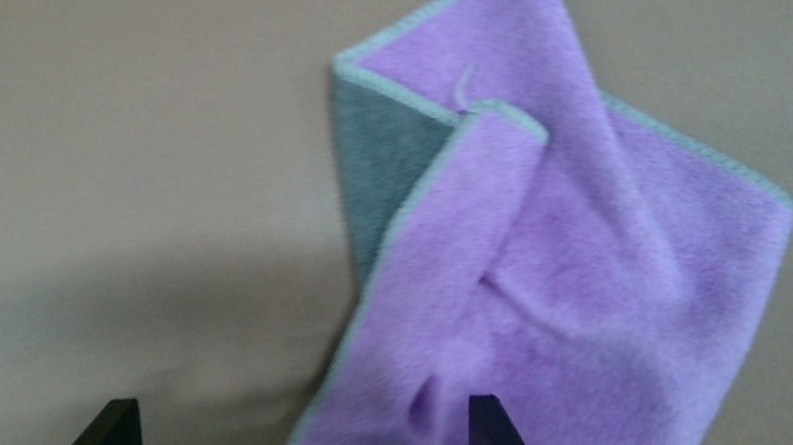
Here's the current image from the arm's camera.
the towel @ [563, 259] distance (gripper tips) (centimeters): 10
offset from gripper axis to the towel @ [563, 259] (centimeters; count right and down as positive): (9, -4)
